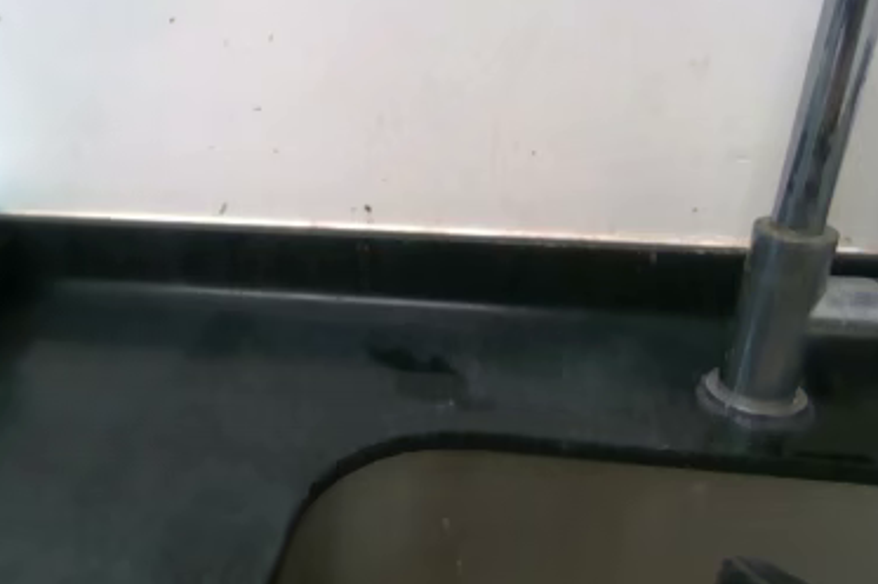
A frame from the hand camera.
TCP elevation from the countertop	16.7 cm
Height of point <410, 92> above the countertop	13.7 cm
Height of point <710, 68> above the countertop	15.1 cm
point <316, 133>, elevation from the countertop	11.0 cm
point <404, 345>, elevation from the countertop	0.0 cm
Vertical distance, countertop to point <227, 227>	4.8 cm
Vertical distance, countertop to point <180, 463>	0.0 cm
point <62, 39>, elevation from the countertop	17.0 cm
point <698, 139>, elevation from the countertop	11.1 cm
